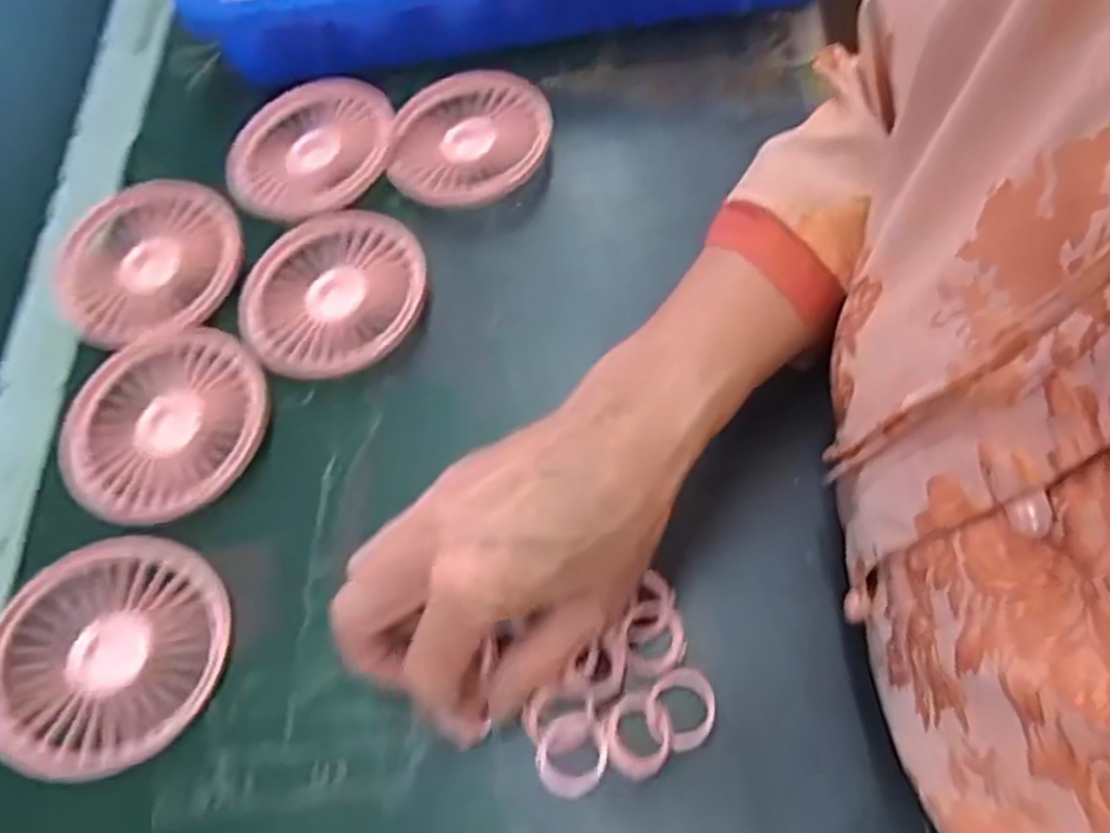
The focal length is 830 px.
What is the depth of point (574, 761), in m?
0.325
